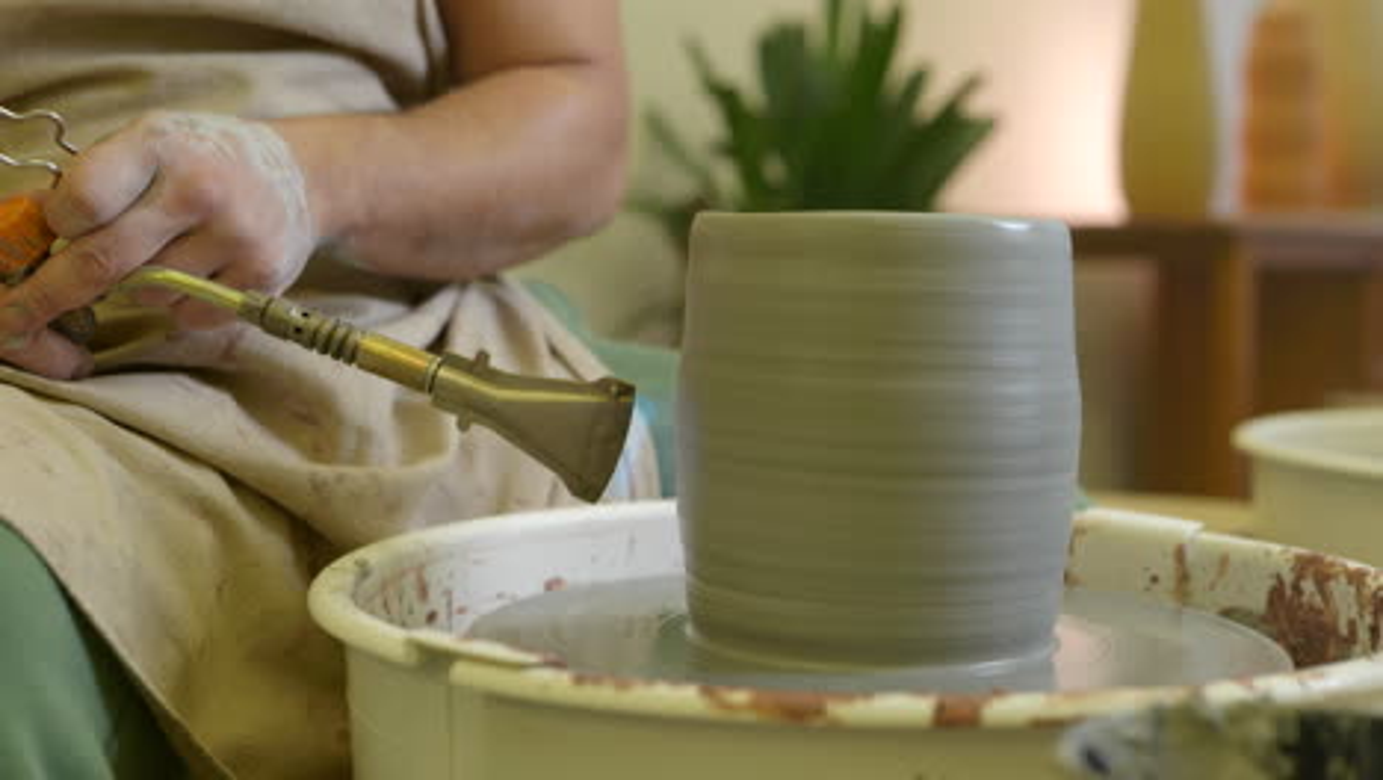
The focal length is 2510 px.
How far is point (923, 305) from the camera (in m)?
1.03
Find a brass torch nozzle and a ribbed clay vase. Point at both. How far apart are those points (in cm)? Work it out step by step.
Brass torch nozzle: at (453, 385), depth ≈ 112.7 cm
Ribbed clay vase: at (879, 438), depth ≈ 102.7 cm
Gap across the image ≈ 18.4 cm
Depth gap = 112.7 - 102.7 = 10.0 cm
Straight-line distance = √(gap across the image² + depth gap²) = √(18.4² + 10.0²) = 20.9 cm
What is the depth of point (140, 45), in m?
1.30
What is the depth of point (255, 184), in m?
1.16
